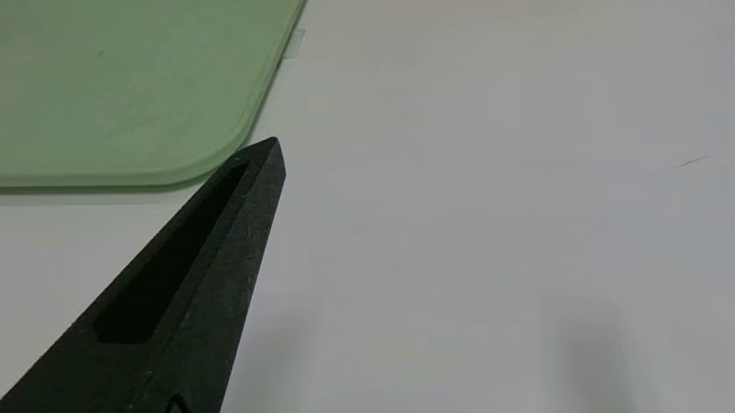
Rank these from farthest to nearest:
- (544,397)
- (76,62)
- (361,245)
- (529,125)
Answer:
1. (76,62)
2. (529,125)
3. (361,245)
4. (544,397)

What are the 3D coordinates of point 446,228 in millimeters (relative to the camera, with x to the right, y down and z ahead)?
(31, 8, 238)

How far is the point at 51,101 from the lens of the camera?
336mm

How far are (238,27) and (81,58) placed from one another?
0.085 metres

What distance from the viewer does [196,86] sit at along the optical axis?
33.0 cm

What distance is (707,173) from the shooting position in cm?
24.0

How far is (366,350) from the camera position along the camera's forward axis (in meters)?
0.205

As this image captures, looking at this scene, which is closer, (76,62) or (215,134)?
(215,134)

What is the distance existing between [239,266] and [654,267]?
0.161 meters

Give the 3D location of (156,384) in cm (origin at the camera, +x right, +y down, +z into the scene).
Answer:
(-2.5, 2.1, 7.9)

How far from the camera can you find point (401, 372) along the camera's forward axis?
196mm

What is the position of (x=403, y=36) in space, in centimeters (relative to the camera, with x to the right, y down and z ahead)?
(2.1, -9.7, 34.9)

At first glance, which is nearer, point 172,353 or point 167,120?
point 172,353

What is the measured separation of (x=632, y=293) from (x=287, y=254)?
12.7 centimetres

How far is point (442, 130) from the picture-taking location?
0.929 ft

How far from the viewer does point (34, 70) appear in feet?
1.180

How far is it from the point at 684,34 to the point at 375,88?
0.579 ft

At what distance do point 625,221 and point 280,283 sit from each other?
13.2 cm

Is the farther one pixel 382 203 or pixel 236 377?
pixel 382 203

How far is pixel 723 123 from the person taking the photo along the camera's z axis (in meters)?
0.261

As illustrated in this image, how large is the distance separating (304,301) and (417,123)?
108 millimetres

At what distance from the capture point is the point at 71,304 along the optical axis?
0.781 ft

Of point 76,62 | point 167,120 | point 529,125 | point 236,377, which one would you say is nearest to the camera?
point 236,377
